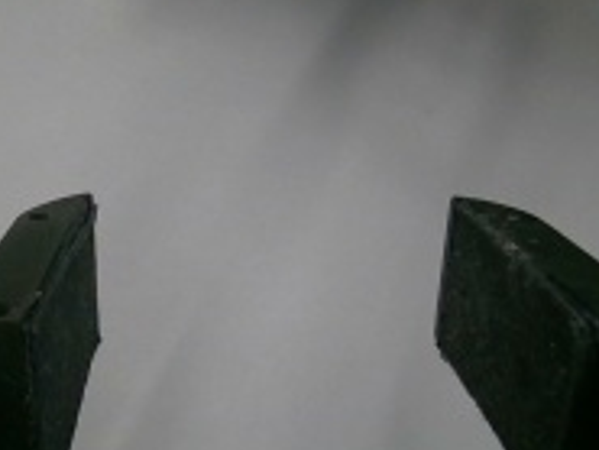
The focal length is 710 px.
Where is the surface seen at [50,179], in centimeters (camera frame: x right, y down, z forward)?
(-6.8, -1.2, 18.4)

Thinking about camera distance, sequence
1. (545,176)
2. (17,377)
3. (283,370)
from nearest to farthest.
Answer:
(17,377) < (283,370) < (545,176)

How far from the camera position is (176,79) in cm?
21.4

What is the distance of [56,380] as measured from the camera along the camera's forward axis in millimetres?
79

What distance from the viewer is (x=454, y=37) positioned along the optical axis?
0.848ft

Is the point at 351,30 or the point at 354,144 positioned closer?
the point at 354,144

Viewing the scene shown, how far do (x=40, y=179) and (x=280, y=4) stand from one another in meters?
0.107

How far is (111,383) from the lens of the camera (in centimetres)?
16.4

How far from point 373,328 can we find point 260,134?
2.62 inches

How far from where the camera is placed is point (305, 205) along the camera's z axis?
20.6 cm

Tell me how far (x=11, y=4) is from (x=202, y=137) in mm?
74

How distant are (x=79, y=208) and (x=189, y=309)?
0.284 feet

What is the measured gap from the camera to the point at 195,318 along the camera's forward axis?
179 millimetres

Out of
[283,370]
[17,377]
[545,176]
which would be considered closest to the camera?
[17,377]

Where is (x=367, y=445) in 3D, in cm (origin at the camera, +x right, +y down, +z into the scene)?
(1.6, 5.5, 17.8)

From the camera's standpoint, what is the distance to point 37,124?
0.628ft

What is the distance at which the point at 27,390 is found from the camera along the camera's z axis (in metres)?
0.069

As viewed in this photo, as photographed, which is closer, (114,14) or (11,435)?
(11,435)

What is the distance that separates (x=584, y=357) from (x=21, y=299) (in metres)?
0.059

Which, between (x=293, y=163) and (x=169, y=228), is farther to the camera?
(x=293, y=163)

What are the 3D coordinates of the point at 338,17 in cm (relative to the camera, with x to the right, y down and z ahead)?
(1.3, -7.1, 24.7)

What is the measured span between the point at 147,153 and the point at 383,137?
0.247ft

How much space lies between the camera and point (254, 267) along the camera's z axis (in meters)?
0.191
